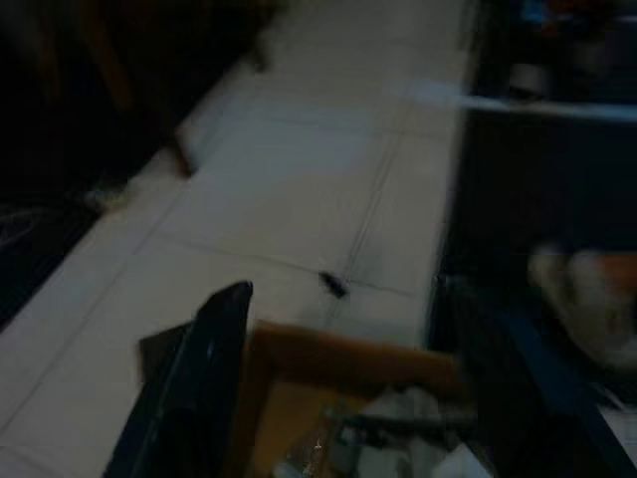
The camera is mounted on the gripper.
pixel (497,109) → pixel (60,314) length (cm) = 127
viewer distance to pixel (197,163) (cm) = 121
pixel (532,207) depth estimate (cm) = 93
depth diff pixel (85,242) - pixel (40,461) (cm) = 30
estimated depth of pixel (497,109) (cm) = 117
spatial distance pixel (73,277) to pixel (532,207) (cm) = 112
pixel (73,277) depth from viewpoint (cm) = 101
